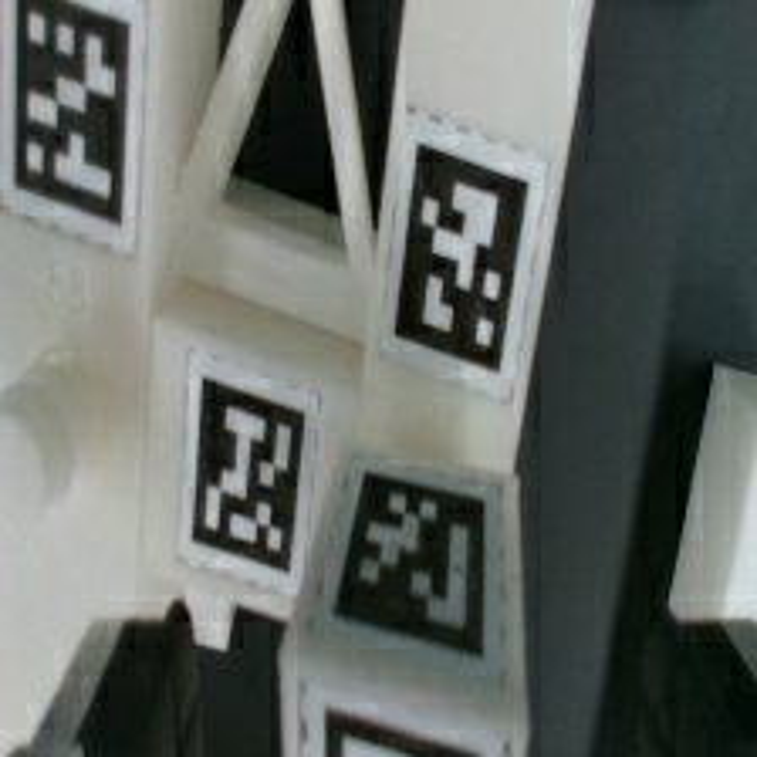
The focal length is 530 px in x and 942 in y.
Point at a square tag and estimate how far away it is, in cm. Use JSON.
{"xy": [251, 437], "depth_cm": 10.2}
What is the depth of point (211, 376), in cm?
10.1
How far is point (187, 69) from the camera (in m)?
0.104
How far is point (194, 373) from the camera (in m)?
0.101
